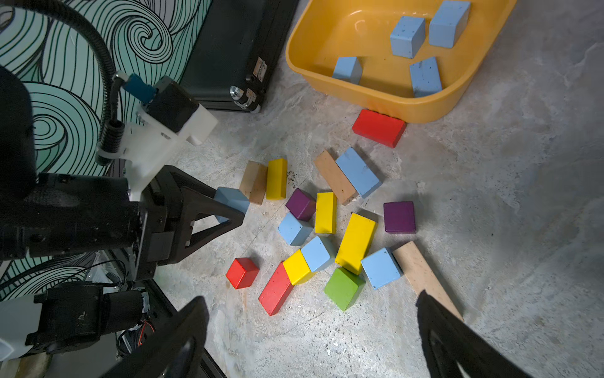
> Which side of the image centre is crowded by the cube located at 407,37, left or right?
right
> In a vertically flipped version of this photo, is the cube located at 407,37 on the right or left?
right
